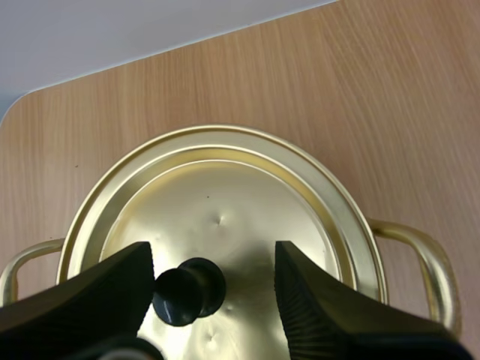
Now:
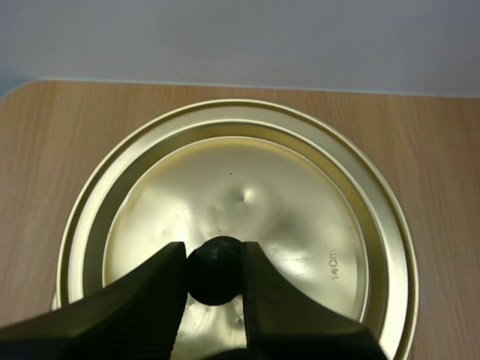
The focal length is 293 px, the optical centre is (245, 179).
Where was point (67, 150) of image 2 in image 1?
[65, 161]
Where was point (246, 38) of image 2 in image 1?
out of view
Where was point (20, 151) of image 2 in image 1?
[26, 173]
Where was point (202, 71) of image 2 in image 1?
[175, 27]
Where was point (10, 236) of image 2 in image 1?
[35, 260]
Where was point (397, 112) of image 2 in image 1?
out of view
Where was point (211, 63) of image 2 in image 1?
[180, 12]
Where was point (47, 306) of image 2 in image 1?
hidden
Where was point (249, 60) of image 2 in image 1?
out of view
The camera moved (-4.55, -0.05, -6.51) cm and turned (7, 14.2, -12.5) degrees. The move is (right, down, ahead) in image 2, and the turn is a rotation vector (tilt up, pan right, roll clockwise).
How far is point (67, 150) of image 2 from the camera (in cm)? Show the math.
Match in image 1: (65, 161)
Lens distortion: small
With the camera's turn undone = (65, 161) rotated by (-7, -14.2, 12.5) degrees = (-46, 141)
Disparity in x = -46 - 67 = -113 px
Pixels from centre = -46 - 245 = -291 px
Depth = (focal length × move right - pixels from centre × move ahead) / disparity = (293 × (-4.55) - (-291) × (-6.51)) / (-113) = (-1333.15 - 1894.41) / (-113) = -3227.56 / (-113) = 28.6 cm
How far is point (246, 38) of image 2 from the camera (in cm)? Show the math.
Match in image 1: out of view, so can't triangulate
Depth by eye ≈ 25.2 cm
